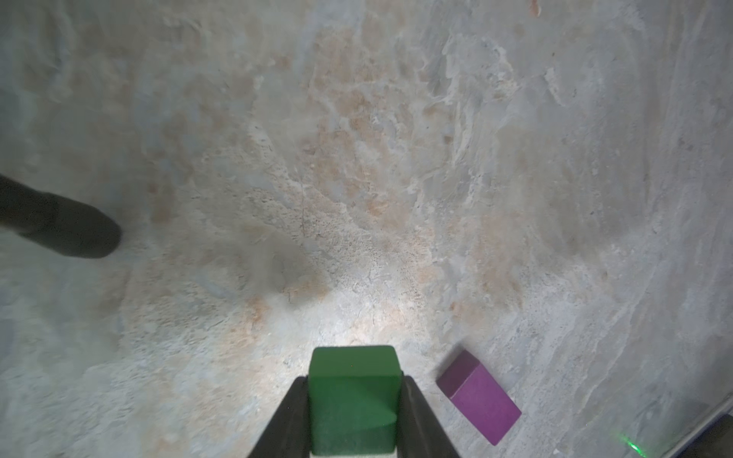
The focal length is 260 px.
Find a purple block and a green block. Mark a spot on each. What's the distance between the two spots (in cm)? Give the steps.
Purple block: pixel (467, 382), depth ~ 15.3 cm
Green block: pixel (355, 376), depth ~ 7.8 cm
Difference across the image ~ 7.9 cm
Depth difference = 15.3 - 7.8 = 7.5 cm
Distance = sqrt(difference across the image**2 + depth difference**2) = sqrt(7.9**2 + 7.5**2) = 10.9 cm
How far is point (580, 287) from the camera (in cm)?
18.6
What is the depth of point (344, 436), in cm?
8.1
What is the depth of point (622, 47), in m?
0.160
